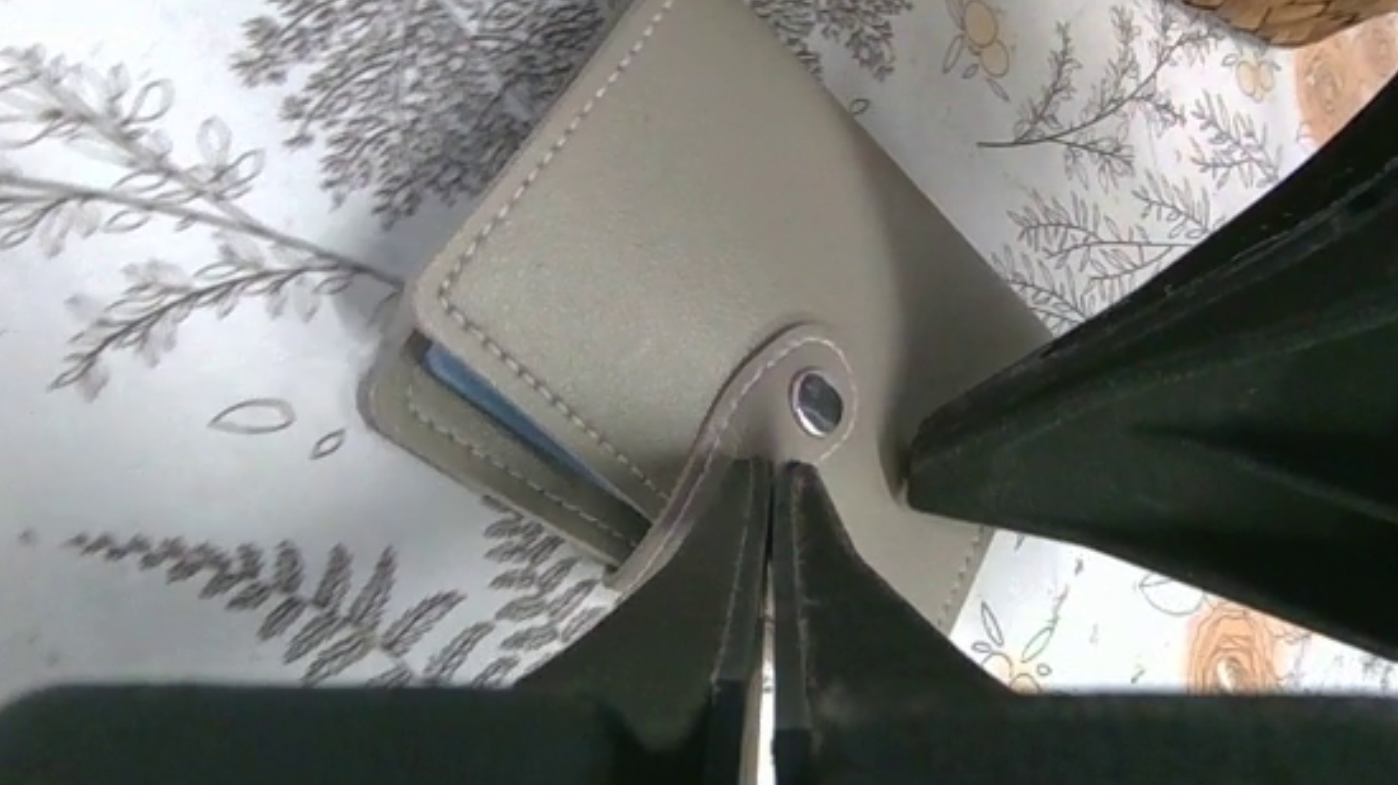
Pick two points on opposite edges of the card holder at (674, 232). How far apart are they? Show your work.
Real span ≈ 7.9 cm
Edges: (598, 558), (901, 170)
Span in pixels = √((901 − 598)² + (558 − 170)²) = 492 px
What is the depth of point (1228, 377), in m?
0.147
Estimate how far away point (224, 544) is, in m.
0.127
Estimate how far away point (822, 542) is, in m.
0.110
